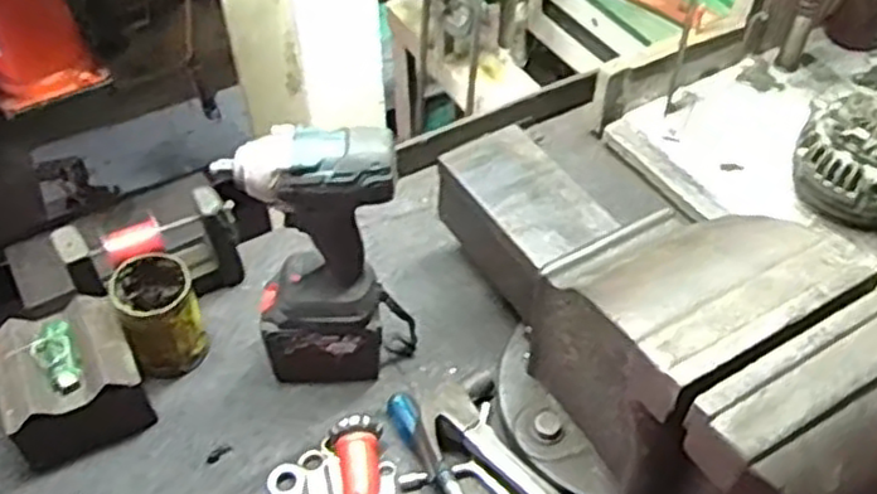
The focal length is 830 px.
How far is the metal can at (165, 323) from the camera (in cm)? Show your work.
Edges: (141, 255), (179, 376)
Actual span ≈ 12.8 cm
Apparent span = √((179 − 141)² + (376 − 255)²) = 127 px
Distance from the camera = focal length × actual span ÷ apparent span = 830 × 12.8 ÷ 127 = 83.7 cm
